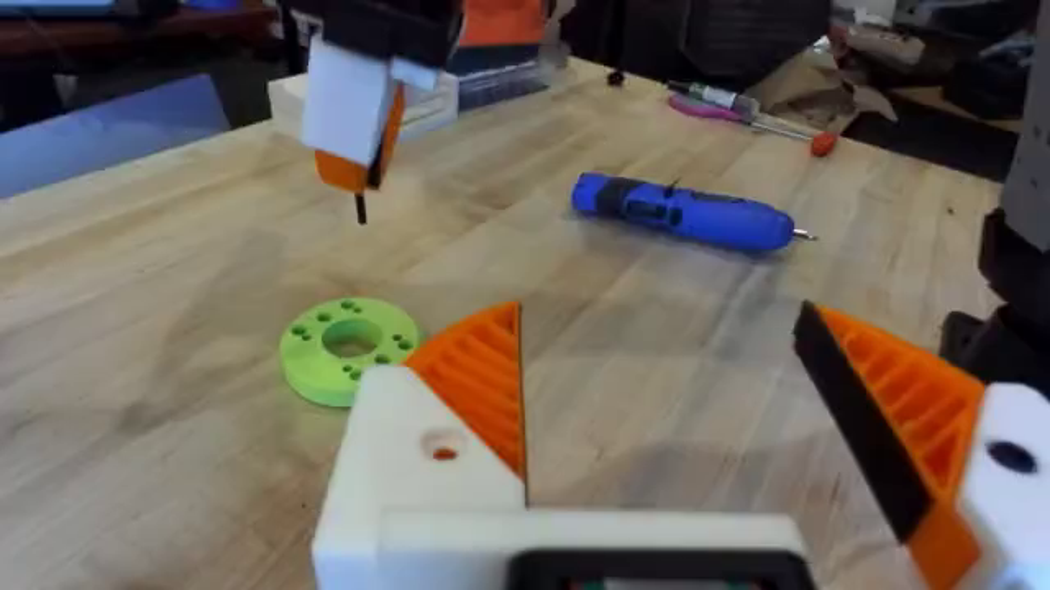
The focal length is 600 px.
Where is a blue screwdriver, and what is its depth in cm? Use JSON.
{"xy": [719, 220], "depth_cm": 53.8}
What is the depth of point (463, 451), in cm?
13.3
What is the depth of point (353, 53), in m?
0.238
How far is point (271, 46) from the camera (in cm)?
318.5
